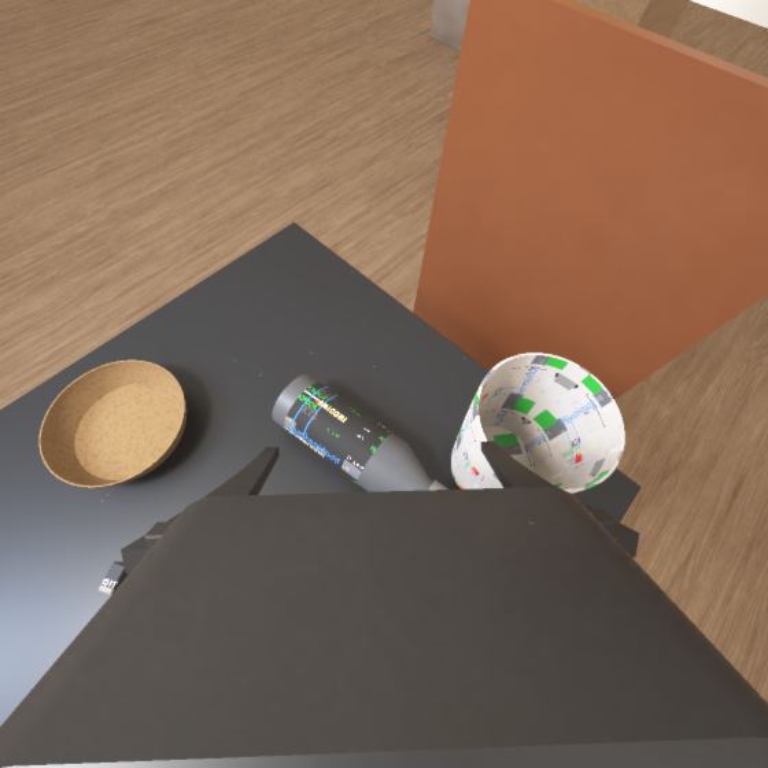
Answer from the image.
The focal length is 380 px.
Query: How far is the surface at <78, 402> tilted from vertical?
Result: Approximately 26°
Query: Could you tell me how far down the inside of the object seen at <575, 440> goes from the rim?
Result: Approximately 12 cm
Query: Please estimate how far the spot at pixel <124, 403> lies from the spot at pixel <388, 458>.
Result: Approximately 27 cm
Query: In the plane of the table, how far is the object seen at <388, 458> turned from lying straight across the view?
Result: Approximately 36°
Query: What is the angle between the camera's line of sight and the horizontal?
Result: Approximately 63°
